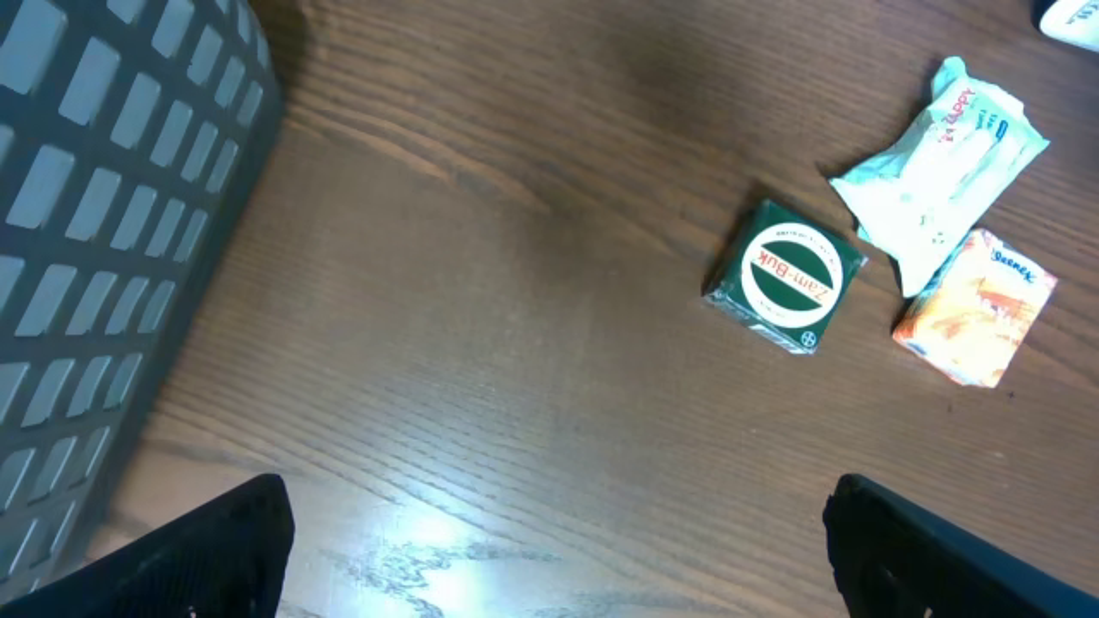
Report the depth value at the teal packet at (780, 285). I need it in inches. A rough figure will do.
About 12 in from the camera.
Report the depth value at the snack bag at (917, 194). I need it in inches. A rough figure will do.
About 12 in from the camera.
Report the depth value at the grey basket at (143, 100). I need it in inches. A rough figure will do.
About 8 in from the camera.
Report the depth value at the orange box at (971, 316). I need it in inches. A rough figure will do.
About 12 in from the camera.
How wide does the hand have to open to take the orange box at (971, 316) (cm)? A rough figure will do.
roughly 5 cm
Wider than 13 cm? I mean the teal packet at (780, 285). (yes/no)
no
